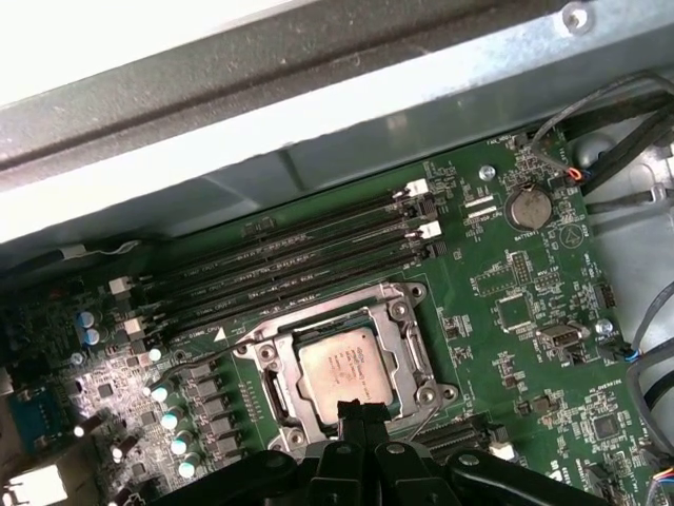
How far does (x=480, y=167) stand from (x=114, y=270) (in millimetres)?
193

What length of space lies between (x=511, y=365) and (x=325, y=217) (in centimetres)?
12.2

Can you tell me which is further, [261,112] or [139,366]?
[139,366]

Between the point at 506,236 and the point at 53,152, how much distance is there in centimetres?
19.8

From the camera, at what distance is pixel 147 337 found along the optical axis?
19.8 cm

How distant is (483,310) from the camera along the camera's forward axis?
0.700 feet

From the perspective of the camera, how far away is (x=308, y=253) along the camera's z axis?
209mm

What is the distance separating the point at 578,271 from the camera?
21.3cm

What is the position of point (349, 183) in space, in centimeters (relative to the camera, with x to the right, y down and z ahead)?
(0.6, -3.6, 20.1)

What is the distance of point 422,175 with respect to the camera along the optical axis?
0.21 m

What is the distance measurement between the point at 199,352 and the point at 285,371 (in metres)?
0.05

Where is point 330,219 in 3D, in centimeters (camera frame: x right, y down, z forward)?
(-0.3, -1.9, 20.8)

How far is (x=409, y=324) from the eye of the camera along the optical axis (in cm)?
20.7

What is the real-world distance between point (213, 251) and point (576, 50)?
0.18m

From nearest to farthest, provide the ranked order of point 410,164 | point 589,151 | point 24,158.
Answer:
point 24,158, point 410,164, point 589,151

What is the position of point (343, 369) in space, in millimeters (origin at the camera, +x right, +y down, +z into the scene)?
(3, 55, 206)

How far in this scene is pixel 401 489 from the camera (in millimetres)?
91

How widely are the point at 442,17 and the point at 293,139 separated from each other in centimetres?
2.8

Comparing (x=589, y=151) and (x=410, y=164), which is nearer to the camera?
(x=410, y=164)

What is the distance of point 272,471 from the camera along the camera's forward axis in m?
0.10

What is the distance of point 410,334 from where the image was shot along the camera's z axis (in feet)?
0.68

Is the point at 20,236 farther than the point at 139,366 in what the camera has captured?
No

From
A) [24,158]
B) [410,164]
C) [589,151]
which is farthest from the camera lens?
[589,151]
